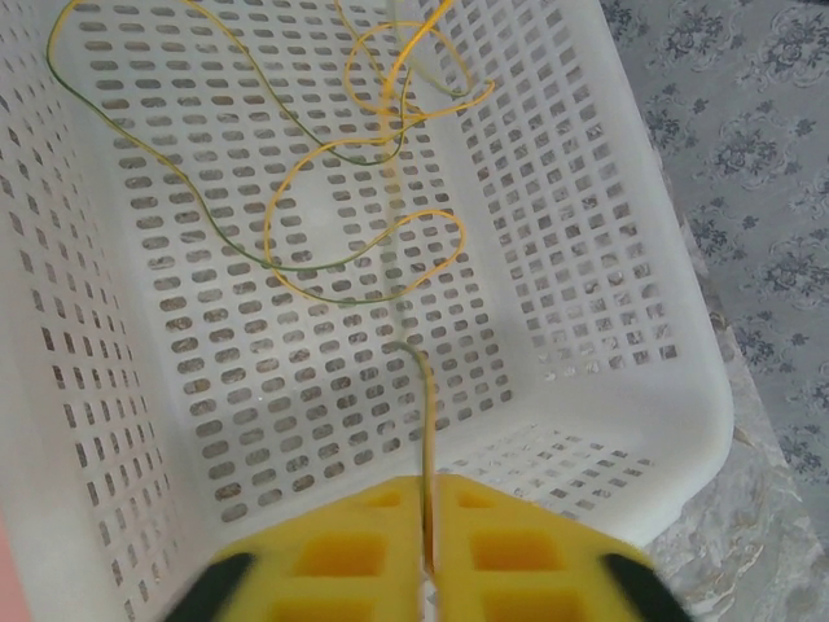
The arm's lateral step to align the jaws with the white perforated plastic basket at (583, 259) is 3 in right.
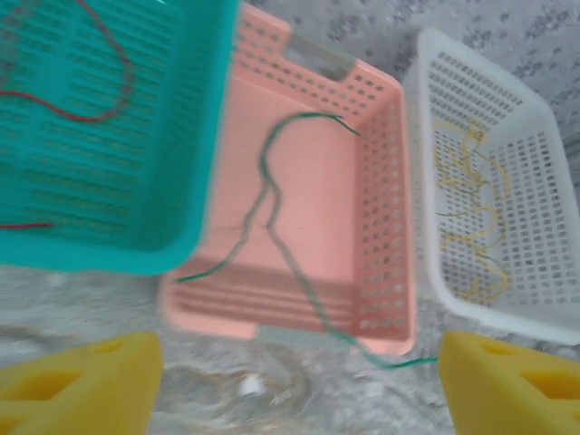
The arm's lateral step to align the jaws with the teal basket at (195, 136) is 3 in left.
